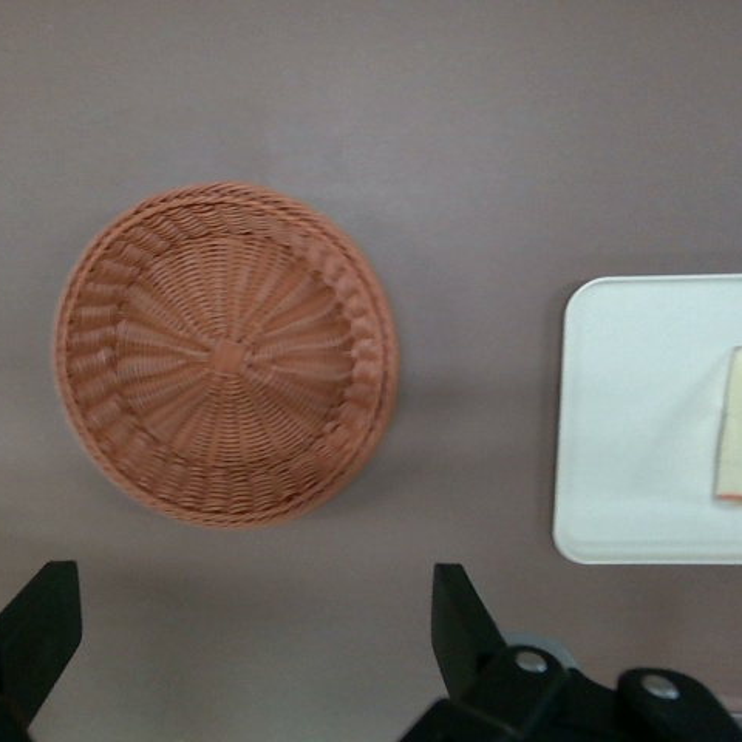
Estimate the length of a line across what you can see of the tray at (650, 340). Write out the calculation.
Actual span ≈ 26.7 cm
Edge pixels: (674, 275), (674, 561)
Span in the image = 561 - 275 = 286 px
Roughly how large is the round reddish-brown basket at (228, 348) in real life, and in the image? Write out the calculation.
Actual span ≈ 29.2 cm
Edge pixels: (226, 183), (226, 526)
Span in the image = 526 - 183 = 343 px
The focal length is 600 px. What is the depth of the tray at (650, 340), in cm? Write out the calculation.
Distance from the camera = focal length × actual span / span in the image = 600 × 26.7 / 286 = 56.0 cm
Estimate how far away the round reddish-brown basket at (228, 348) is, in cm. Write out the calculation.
Distance from the camera = focal length × actual span / span in the image = 600 × 29.2 / 343 = 51.1 cm
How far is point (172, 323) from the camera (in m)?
0.54
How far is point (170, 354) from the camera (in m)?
0.55
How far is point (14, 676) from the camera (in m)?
0.12
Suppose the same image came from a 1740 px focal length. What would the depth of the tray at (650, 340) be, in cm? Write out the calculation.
Distance from the camera = focal length × actual span / span in the image = 1740 × 26.7 / 286 = 162.4 cm
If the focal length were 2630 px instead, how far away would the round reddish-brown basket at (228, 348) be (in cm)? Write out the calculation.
Distance from the camera = focal length × actual span / span in the image = 2630 × 29.2 / 343 = 223.9 cm
